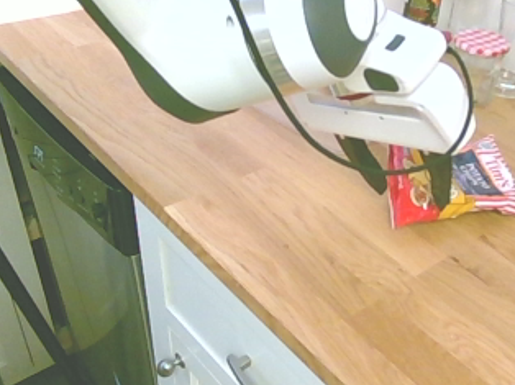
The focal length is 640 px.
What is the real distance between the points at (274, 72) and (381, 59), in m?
0.118
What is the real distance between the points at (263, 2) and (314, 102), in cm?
22.7
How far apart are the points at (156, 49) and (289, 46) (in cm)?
9.7
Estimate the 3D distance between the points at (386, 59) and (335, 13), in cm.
11.1
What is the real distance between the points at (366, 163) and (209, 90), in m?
0.262
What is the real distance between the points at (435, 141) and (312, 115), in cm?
15.4
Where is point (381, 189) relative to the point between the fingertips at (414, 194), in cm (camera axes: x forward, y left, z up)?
2.1, 3.5, 0.6
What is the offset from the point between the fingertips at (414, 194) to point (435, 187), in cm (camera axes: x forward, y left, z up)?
-5.7, -1.5, 0.5
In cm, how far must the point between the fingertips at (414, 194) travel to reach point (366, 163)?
6.2
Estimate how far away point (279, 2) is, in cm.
42.3
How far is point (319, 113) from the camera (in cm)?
66.0
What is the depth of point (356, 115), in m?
0.620
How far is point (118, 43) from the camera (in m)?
0.444
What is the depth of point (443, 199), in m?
0.657
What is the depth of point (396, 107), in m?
0.577
